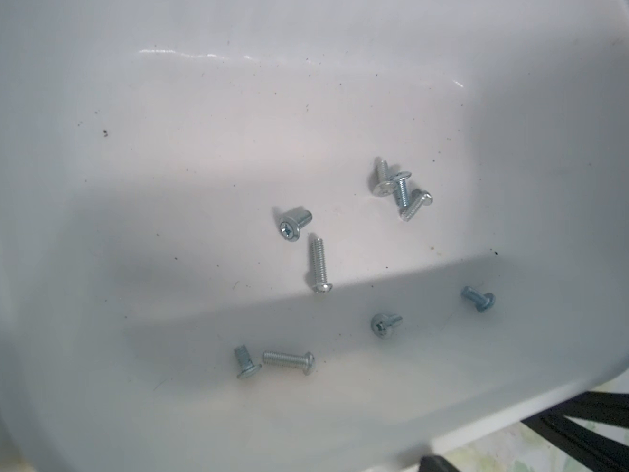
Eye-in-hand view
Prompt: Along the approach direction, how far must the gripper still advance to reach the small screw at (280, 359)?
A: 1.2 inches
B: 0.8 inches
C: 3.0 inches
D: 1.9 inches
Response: D

